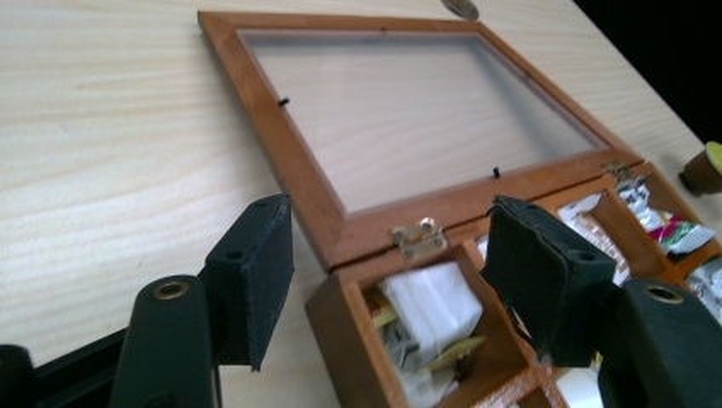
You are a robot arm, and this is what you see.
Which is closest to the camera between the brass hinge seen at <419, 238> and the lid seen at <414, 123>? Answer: Closer: the brass hinge
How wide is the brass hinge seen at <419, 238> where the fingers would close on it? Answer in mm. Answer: 14mm, roughly.
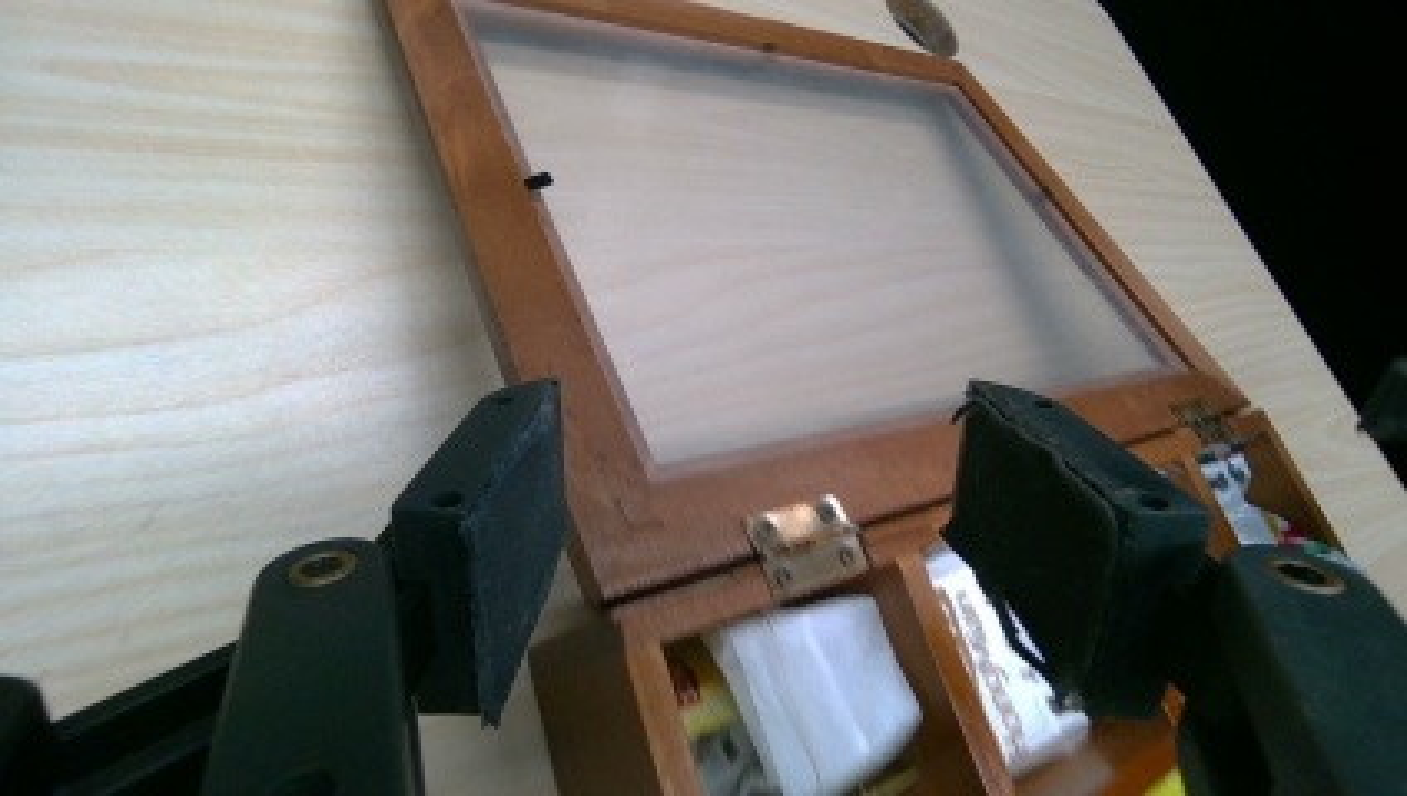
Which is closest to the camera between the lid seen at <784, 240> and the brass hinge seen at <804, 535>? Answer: Closer: the brass hinge
